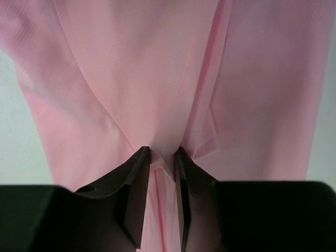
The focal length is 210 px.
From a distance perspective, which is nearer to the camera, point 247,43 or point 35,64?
point 247,43

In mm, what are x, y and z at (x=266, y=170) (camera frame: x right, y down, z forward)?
(74, 32, 157)

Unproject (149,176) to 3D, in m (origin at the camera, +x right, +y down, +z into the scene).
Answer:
(-0.016, 0.039, 0.169)

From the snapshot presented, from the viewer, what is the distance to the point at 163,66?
0.469 feet

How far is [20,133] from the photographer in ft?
0.647

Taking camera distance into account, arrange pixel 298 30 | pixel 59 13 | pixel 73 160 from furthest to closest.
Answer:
pixel 73 160, pixel 59 13, pixel 298 30

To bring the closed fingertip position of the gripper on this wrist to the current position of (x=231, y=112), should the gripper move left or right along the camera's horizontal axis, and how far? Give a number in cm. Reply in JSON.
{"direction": "right", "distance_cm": 5.0}

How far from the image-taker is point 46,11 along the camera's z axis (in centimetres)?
14.6

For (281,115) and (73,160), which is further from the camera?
(73,160)

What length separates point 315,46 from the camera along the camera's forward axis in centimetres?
12.5

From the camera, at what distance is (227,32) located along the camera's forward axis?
0.128 metres

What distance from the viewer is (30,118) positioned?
7.41 inches

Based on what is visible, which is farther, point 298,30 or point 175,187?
point 175,187

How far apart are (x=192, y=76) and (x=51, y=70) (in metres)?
0.112

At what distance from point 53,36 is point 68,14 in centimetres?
2.1

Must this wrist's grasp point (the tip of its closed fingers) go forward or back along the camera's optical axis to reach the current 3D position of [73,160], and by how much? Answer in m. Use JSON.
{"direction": "forward", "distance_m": 0.041}

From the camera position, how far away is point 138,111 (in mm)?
157

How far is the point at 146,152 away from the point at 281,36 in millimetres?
111

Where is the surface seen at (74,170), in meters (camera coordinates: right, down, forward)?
(-0.091, 0.040, 0.195)

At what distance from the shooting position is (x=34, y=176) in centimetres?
21.5

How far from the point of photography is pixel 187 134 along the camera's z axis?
0.153 meters

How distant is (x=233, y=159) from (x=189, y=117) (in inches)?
1.89

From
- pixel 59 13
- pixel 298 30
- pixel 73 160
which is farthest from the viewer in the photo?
pixel 73 160

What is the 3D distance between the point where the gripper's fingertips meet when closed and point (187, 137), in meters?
0.022

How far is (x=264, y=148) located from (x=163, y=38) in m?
0.106

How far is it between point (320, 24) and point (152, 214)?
18.7 cm

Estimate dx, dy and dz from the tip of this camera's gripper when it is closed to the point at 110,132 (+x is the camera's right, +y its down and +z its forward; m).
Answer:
(-0.043, -0.013, 0.021)
